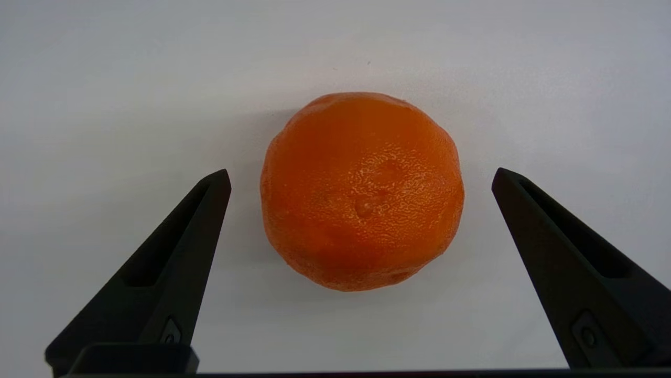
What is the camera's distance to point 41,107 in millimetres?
154

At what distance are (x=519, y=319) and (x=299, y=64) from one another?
0.594ft

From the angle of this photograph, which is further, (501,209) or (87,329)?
(501,209)

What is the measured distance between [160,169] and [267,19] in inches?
3.43

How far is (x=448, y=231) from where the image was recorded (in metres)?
0.108

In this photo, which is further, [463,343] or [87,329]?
[463,343]

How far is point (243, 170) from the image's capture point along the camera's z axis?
0.543 feet

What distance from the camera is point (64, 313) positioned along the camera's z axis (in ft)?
0.574

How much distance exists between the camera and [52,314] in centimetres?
17.5

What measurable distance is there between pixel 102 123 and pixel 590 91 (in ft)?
0.778

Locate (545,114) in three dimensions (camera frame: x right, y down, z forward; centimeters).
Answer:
(10.2, -3.9, 16.8)

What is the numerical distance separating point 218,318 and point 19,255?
0.103m

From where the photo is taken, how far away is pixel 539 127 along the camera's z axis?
16.9 cm

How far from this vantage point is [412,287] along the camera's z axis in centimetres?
18.3

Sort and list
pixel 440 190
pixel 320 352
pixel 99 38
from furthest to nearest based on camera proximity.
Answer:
pixel 320 352
pixel 99 38
pixel 440 190

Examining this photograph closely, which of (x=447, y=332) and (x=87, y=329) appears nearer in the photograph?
(x=87, y=329)

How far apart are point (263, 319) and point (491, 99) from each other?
163 mm

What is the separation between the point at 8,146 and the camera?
0.515 ft

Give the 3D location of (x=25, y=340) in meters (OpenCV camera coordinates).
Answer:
(-0.165, 0.077, 0.177)

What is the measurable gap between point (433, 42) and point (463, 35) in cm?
1.5

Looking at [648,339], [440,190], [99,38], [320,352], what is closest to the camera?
[648,339]

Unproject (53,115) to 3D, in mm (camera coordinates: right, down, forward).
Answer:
(-133, -36, 155)

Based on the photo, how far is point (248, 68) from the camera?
156 millimetres
